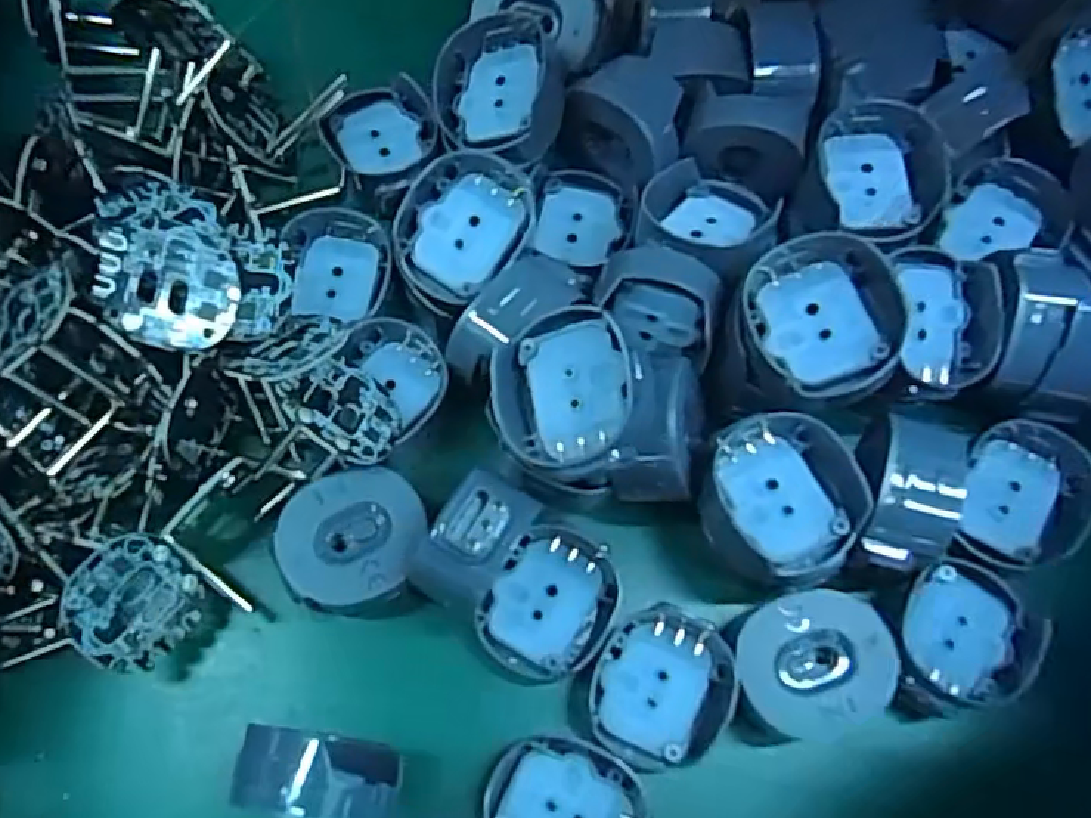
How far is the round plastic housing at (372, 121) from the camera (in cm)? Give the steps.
Edges: (329, 147), (434, 116)
True size ≈ 2.5 cm
Size in the image = √((434 - 329)² + (147 - 116)²) = 109 px
Focal length ≈ 850 px
Distance from the camera = focal length × true size / size in the image = 850 × 2.5 / 109 = 19.5 cm
